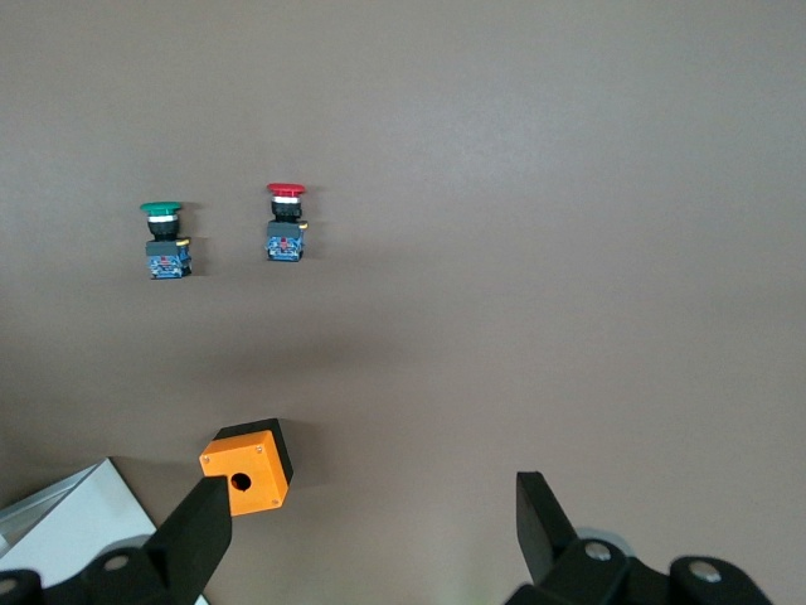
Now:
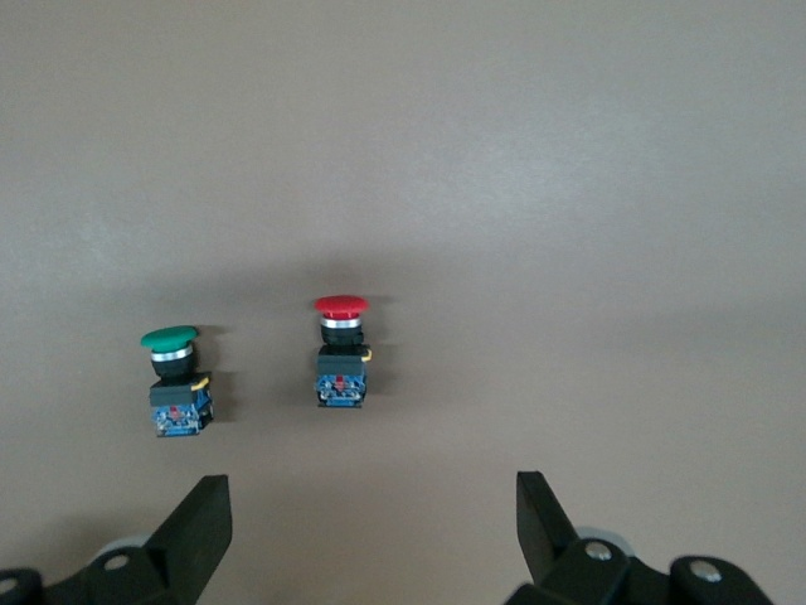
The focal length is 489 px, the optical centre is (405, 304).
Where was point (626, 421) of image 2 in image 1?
[488, 284]
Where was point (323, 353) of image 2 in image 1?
[271, 222]
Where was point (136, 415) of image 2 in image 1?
[133, 268]
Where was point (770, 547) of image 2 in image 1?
[584, 378]
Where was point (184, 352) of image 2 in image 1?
[171, 217]
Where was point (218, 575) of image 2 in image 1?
[193, 392]
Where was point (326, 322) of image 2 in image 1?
[275, 198]
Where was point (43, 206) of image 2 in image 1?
[64, 104]
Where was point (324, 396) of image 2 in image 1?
[272, 252]
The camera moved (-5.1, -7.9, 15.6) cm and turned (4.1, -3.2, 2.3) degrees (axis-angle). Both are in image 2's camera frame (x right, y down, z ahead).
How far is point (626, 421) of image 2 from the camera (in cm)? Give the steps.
Match in image 1: (488, 284)
Lens distortion: small
Without the rotation = (488, 284) rotated by (-4.1, 3.2, -2.3) degrees = (516, 315)
Disparity in x = 516 - 626 = -110 px
Pixels from centre = 516 - 405 = 111 px
Depth = (focal length * move right - pixels from centre * move ahead) / disparity = (489 * (-5.1) - 111 * 15.6) / (-110) = (-2493.9 - 1731.6) / (-110) = -4225.5 / (-110) = 38.4 cm
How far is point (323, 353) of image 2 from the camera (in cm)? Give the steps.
Match in image 1: (271, 222)
Lens distortion: small
Without the rotation = (271, 222) rotated by (-4.1, 3.2, -2.3) degrees = (299, 263)
Disparity in y = 263 - 353 = -90 px
Pixels from centre = 263 - 304 = -41 px
Depth = (focal length * move down - pixels from centre * move ahead) / disparity = (489 * (-7.9) - (-41) * 15.6) / (-90) = (-3863.1 - (-639.6)) / (-90) = -3223.5 / (-90) = 35.8 cm
